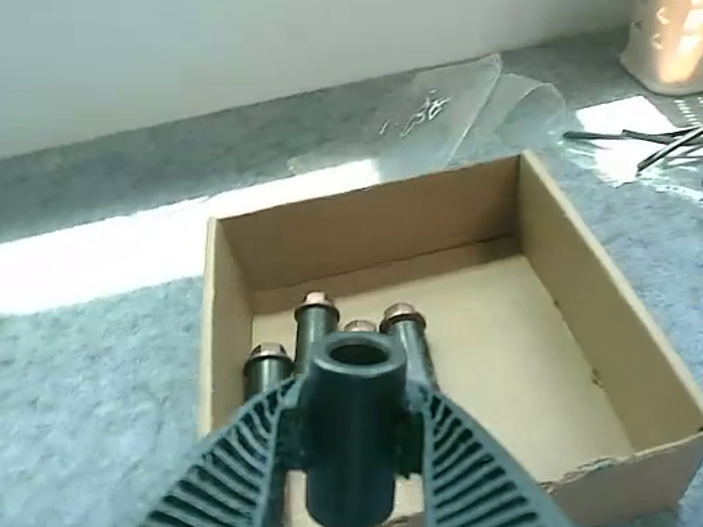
Between point [179, 281] and the black sleeve @ [348, 471], the more distant from the lens is point [179, 281].
A string stretched from the black sleeve @ [348, 471] to point [55, 148] would measure 16.6 inches.
The direct distance between point [248, 36] and point [569, 429] works out to 13.5 inches.
The distance between the lens and point [384, 431] is 4.4 inches.
Relative to the camera, point [569, 429] sits at a depth of 8.9 inches.
